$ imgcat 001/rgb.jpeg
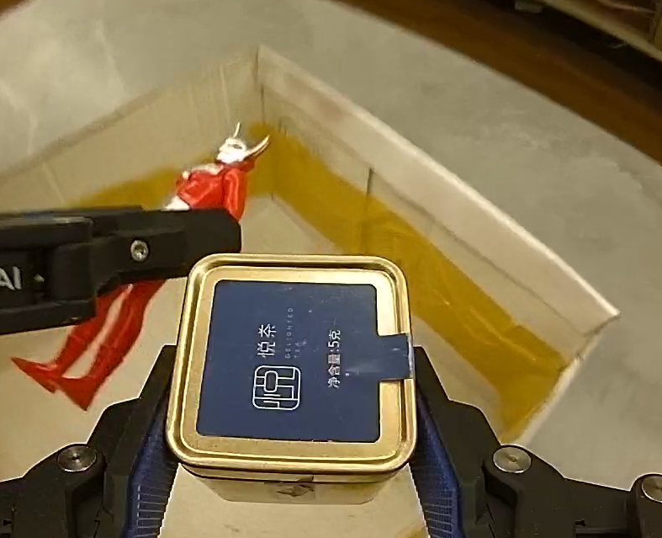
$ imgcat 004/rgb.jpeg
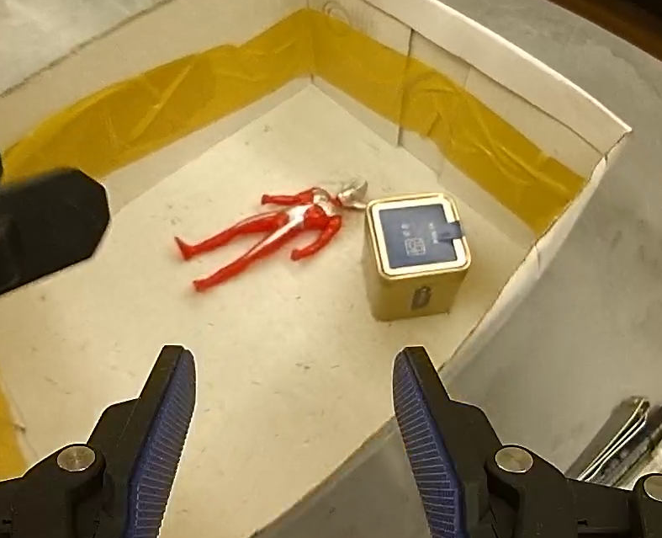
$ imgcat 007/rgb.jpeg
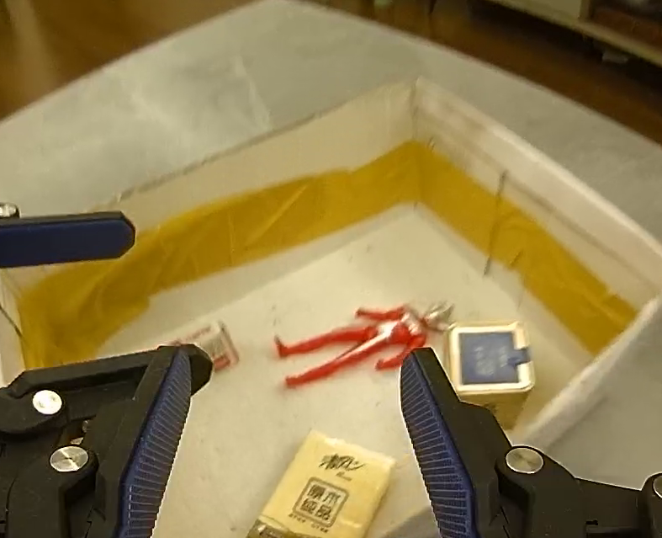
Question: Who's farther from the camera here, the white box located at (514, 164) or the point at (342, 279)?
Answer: the point at (342, 279)

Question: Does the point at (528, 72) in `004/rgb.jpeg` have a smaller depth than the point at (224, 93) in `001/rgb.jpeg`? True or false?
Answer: true

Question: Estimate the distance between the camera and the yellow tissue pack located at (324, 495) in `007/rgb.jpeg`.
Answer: 9.9 inches

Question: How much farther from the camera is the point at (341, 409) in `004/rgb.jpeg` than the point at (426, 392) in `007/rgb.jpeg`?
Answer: 6.6 inches

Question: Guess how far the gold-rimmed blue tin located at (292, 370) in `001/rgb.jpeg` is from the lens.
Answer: 3.9 inches

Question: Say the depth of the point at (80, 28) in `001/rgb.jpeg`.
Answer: 21.0 inches

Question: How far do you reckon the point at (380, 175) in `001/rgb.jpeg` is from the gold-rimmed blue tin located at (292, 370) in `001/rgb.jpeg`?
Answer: 6.7 inches

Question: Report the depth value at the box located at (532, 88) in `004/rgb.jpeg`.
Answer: 9.0 inches

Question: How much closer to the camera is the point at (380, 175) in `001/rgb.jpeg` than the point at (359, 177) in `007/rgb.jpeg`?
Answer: 4.6 inches

